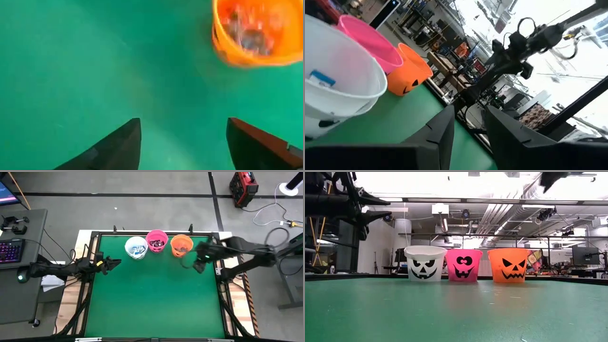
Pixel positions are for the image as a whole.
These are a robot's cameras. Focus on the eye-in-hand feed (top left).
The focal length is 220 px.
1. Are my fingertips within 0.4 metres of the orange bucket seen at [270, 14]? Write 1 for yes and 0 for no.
1
